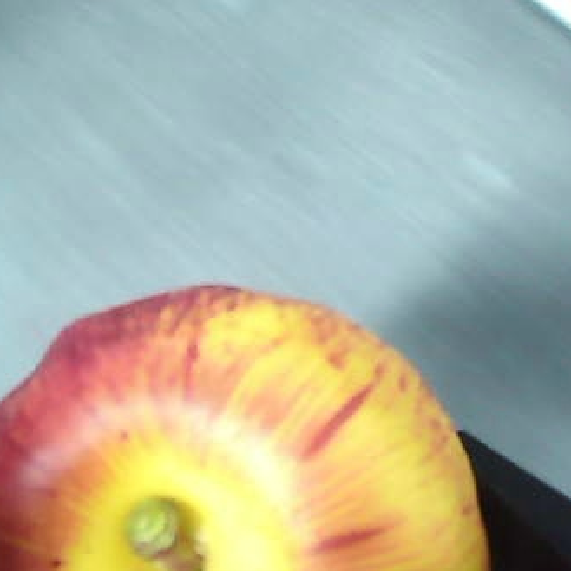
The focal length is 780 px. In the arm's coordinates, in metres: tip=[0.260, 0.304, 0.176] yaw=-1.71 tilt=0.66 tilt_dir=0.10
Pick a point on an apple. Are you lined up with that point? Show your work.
Apple: at (214, 497)
Spot straight below the gripper: (219, 461)
Error right in the picture ≈ 0.006 m
Error up in the picture ≈ -0.005 m
Picture right, in the arm's axes = (cos(yaw), sin(yaw)) = (cos(-1.71), sin(-1.71)) = (-0.139, -0.990)
Picture up, in the arm's axes = (-sin(yaw), cos(yaw)) = (0.990, -0.139)
Move = error right × picture right + error up × picture up = 0.006 × (-0.139, -0.990) + (-0.005) × (0.990, -0.139) = (-0.006, -0.005) m
Target = tip + move = (0.260, 0.304) + (-0.006, -0.005) = (0.254, 0.299) m
Distance to move = √((-0.006)² + (-0.005)²) = 0.008 m
Lined up (within 0.02 m)? 0.008 < 0.02, so yes
